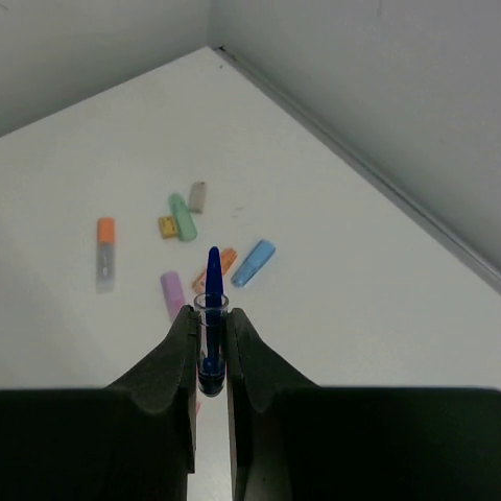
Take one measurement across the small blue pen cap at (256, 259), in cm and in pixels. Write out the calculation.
Actual span: about 8.5 cm
Endpoints: (235, 286), (270, 242)
Span in the image = sqrt((270 - 235)^2 + (286 - 242)^2) = 56 px
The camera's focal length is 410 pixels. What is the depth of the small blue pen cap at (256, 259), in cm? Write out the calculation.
Distance = focal length * actual span / span in the image = 410 * 8.5 / 56 = 62.2 cm
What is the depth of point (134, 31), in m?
0.808
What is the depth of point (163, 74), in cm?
78.4
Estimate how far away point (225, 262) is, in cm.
58.9
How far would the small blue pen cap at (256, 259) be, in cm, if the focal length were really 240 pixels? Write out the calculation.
Distance = focal length * actual span / span in the image = 240 * 8.5 / 56 = 36.4 cm
